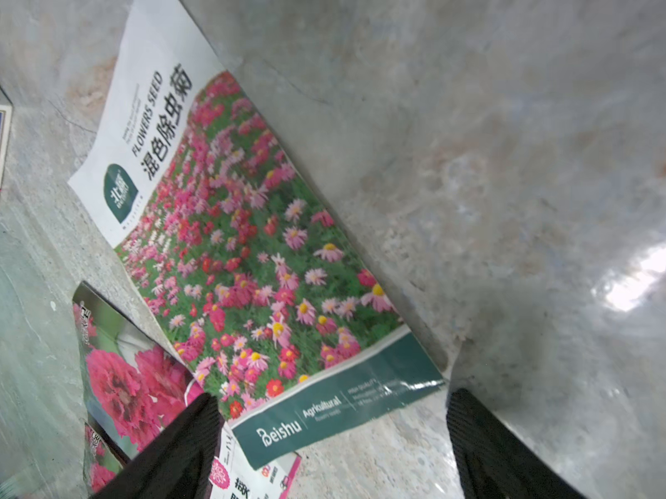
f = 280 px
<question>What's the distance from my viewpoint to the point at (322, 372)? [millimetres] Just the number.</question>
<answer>115</answer>
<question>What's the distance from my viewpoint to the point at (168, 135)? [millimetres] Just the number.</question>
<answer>120</answer>
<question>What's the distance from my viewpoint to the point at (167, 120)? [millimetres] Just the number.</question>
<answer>118</answer>
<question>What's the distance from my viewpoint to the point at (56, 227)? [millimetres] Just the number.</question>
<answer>173</answer>
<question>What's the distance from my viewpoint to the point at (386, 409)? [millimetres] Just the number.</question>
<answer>109</answer>
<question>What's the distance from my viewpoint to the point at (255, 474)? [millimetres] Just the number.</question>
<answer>148</answer>
